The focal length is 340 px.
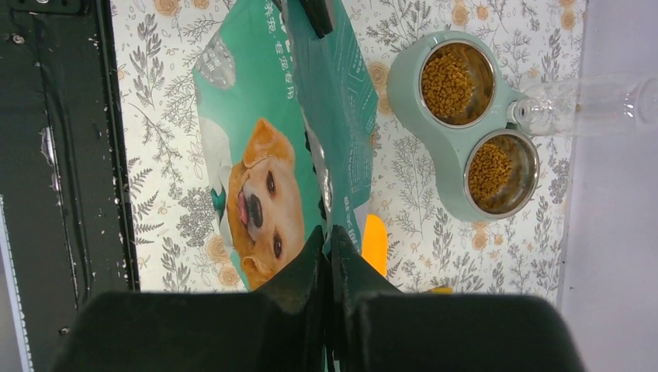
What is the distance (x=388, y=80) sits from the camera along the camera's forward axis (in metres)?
0.482

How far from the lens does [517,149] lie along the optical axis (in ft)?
1.671

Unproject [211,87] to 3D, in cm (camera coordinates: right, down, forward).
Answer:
(-8.8, -7.5, 24.5)

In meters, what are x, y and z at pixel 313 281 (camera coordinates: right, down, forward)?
(-0.005, 0.023, 0.085)

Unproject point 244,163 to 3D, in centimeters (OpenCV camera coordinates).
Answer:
(-6.0, -1.8, 22.9)

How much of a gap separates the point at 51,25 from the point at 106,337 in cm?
49.7

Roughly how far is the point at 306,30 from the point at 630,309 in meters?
0.685

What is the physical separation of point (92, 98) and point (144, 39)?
9.5cm

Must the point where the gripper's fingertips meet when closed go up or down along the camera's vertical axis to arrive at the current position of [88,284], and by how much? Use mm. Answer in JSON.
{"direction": "down", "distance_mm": 102}

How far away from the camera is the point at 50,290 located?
41.4cm

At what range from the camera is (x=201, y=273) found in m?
0.460

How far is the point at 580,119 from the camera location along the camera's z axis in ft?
1.251

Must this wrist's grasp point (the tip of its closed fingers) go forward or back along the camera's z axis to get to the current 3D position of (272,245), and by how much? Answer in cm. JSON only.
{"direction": "forward", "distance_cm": 6.2}

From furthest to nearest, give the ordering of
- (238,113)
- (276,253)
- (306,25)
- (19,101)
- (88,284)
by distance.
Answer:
(88,284) → (19,101) → (238,113) → (276,253) → (306,25)

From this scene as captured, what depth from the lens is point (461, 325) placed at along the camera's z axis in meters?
0.031

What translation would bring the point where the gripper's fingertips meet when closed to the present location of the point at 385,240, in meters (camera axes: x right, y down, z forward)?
(0.076, 0.054, 0.326)

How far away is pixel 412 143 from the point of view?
0.509m

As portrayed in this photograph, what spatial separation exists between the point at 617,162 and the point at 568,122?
9.17 inches

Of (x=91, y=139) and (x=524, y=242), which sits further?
(x=524, y=242)

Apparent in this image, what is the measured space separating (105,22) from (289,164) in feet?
1.203

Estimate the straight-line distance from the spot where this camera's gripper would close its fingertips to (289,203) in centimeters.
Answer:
4.8

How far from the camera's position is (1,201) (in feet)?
1.271

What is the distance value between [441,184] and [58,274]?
53.4 cm

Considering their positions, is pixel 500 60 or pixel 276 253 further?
pixel 500 60

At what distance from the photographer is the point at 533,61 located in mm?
541

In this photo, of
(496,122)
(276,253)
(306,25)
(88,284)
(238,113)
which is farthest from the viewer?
(496,122)

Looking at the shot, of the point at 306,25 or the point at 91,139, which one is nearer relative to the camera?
the point at 306,25
